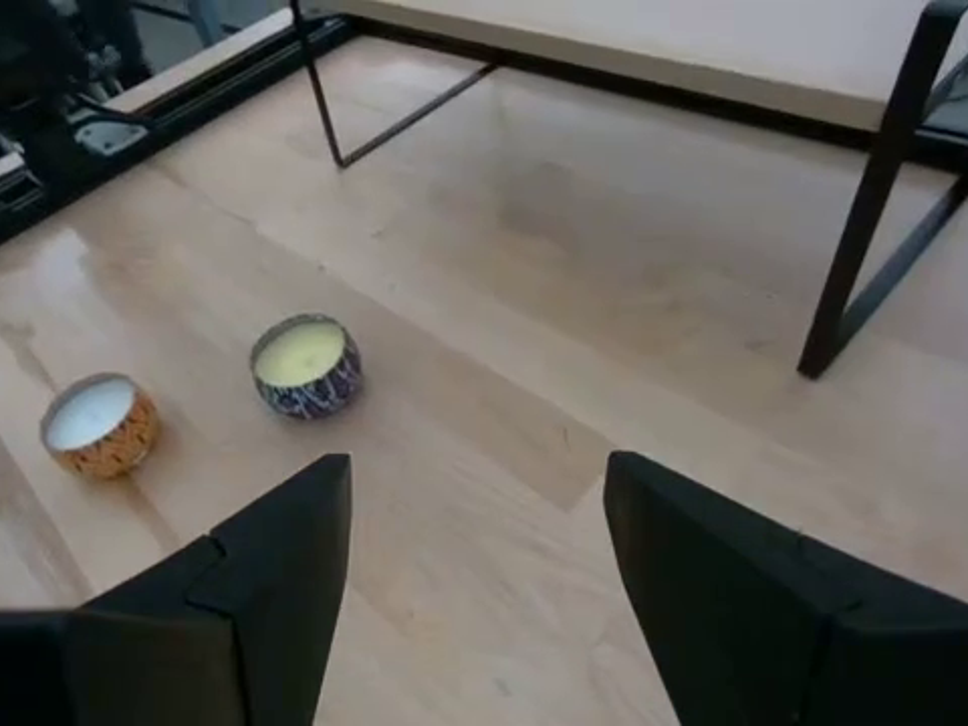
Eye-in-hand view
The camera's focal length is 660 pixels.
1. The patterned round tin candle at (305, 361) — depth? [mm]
377 mm
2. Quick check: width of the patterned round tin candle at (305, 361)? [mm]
61 mm
